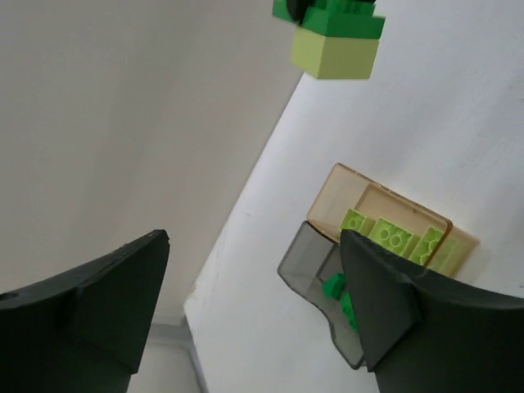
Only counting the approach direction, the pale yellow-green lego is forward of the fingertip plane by 2.5 inches.
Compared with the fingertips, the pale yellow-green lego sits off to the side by 1.4 inches to the right.
